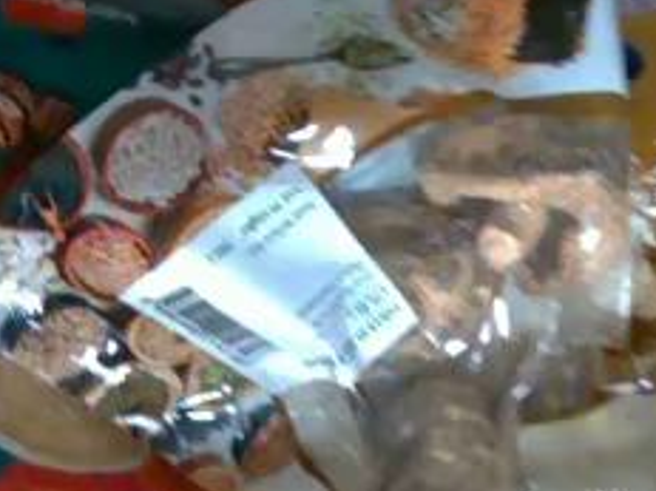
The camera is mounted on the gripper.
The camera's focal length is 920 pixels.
How long would a straight line from point [427, 200] to point [427, 129] be? In mm, please.
13 millimetres

How far does the camera sit from point [95, 364]? In mm, please.
183 millimetres

Give me the depth of point [427, 200]. In mm, please.
170 millimetres

What distance is point [154, 185] from the camera at? In mm, please.
173 millimetres

How far is point [560, 92] from where the picture was taken? In mm, please.
169 millimetres

